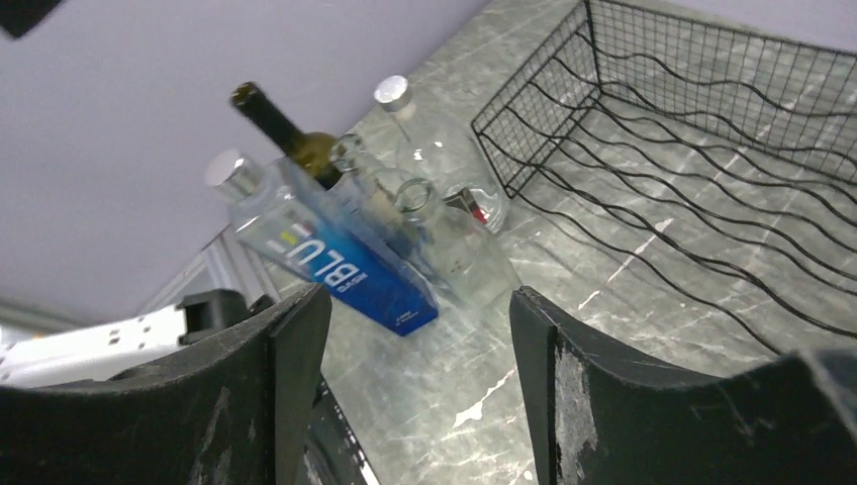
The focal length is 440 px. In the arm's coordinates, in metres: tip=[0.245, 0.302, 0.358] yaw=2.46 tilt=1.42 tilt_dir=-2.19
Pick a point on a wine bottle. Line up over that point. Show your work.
Wine bottle: pixel (304, 147)
Going straight down, the gripper lands at: (567, 428)
Error right in the image ≈ -0.190 m
Error up in the image ≈ 0.244 m
Image right, in the arm's axes = (cos(yaw), sin(yaw)) = (cos(2.46), sin(2.46)) = (-0.777, 0.630)
Image up, in the arm's axes = (-sin(yaw), cos(yaw)) = (-0.630, -0.777)
Move = error right · image right + error up · image up = -0.190 · (-0.777, 0.630) + 0.244 · (-0.630, -0.777) = (-0.006, -0.309) m
New position = tip + move = (0.245, 0.302) + (-0.006, -0.309) = (0.239, -0.007) m
Length of the move = √((-0.006)² + (-0.309)²) = 0.309 m
Lined up already (within 0.02 m)? 0.309 ≥ 0.02, so no
